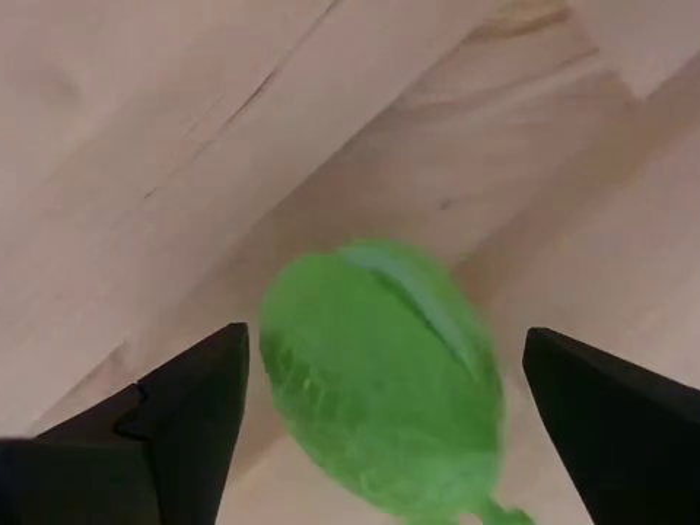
(1) alignment move for the light green toy vegetable in millimetres? Answer in a sentence.
Solution: Getting the TCP in line with the light green toy vegetable takes 1 mm to the left and 5 mm down.
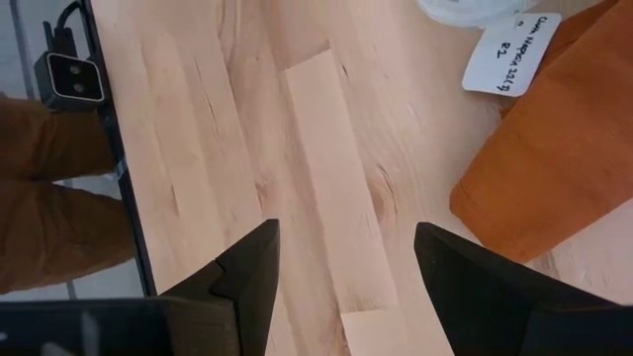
(2) alignment move for the orange cloth @ column 554, row 169 in millimetres? Answer in a sentence.
Solution: Getting the TCP in line with the orange cloth @ column 554, row 169 takes 105 mm to the right and 7 mm up.
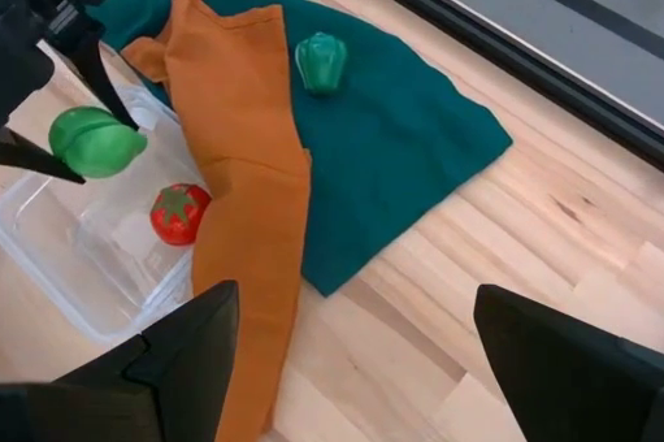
(3) alignment move for the dark green pepper in millimetres? Answer in a sentence.
Solution: Getting the TCP in line with the dark green pepper takes 4 mm to the left and 66 mm up.
